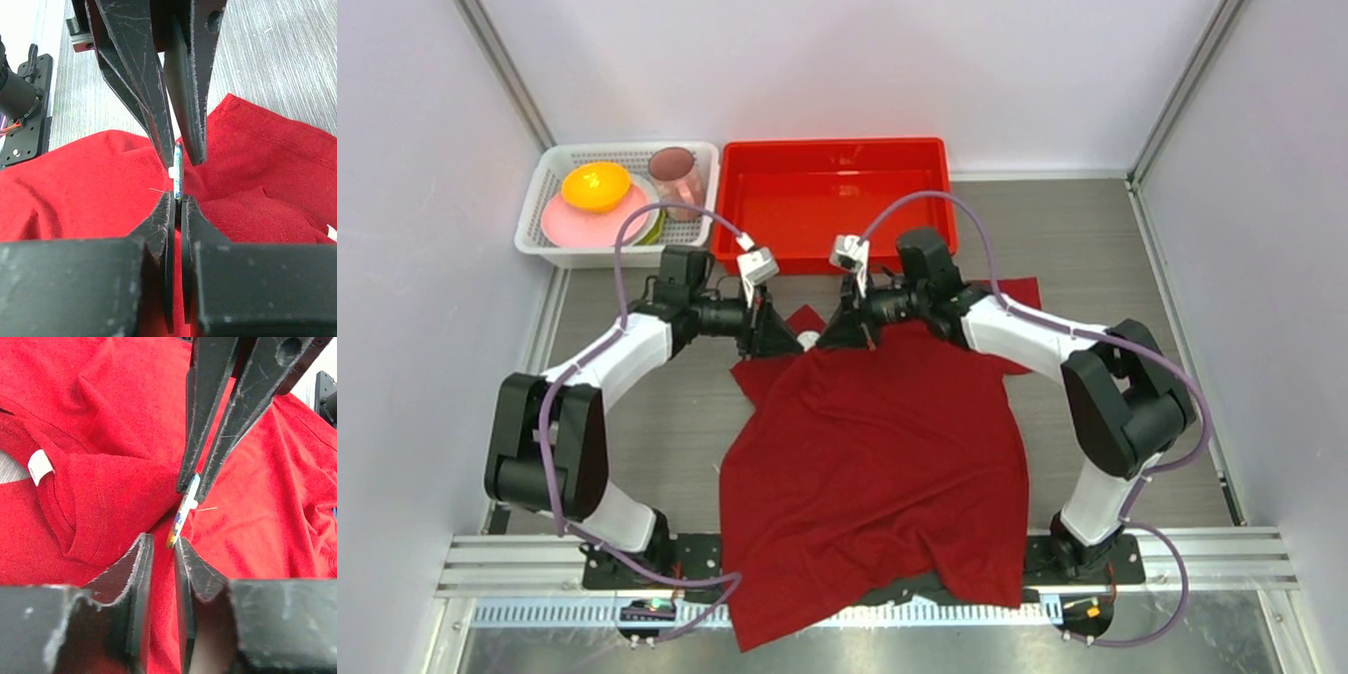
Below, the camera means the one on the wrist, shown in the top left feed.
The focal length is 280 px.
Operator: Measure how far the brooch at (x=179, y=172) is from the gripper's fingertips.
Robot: 1.7 cm
